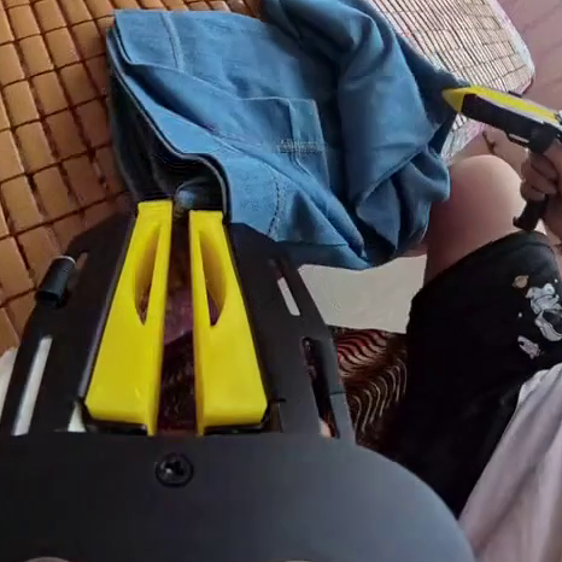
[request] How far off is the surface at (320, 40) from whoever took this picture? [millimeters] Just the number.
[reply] 298
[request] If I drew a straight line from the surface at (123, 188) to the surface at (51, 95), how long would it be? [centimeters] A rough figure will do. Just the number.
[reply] 10
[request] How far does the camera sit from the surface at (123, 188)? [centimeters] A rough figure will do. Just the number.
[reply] 23
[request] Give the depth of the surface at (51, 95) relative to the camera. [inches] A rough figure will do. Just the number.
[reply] 8
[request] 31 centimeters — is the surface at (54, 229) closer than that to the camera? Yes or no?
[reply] Yes.
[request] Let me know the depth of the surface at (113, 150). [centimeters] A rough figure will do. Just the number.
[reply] 22
